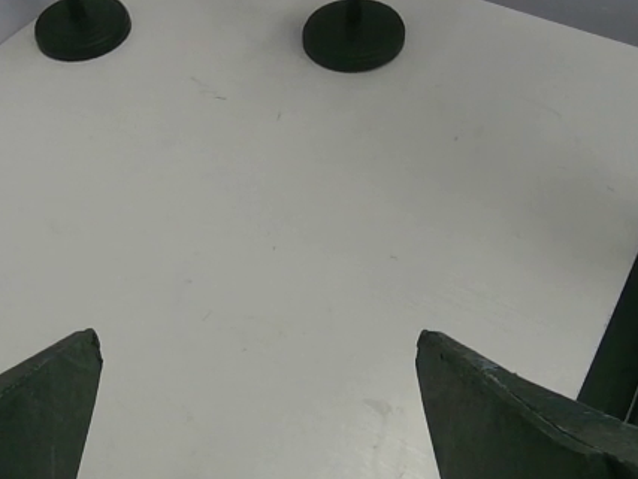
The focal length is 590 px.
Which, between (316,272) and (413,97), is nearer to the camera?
(316,272)

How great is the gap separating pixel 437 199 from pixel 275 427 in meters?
0.252

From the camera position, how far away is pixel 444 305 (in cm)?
47.8

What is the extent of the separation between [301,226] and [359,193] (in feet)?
0.211

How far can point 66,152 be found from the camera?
0.570 m

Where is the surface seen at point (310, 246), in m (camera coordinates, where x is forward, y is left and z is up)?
(0.508, 0.008, -0.007)

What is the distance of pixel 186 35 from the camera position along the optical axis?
0.677 m

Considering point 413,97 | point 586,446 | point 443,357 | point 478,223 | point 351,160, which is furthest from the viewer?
point 413,97

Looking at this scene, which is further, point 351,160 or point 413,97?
point 413,97

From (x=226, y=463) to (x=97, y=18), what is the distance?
53.1cm

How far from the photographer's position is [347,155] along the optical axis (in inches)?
22.46

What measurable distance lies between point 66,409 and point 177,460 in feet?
1.014

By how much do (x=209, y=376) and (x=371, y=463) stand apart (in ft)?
0.441

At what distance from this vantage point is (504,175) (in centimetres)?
55.9

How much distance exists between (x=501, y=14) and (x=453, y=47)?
0.083m

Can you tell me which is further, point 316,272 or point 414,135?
point 414,135

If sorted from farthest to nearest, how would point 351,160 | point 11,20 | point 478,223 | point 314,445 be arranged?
point 11,20
point 351,160
point 478,223
point 314,445

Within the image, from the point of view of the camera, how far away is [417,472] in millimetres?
401

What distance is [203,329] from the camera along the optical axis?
461 millimetres

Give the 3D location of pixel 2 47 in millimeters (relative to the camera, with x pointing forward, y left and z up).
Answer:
(666, 371, 227)

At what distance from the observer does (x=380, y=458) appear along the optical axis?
405 mm

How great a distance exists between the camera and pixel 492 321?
18.56 inches

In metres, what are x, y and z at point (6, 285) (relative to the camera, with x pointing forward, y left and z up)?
(0.480, 0.269, -0.039)
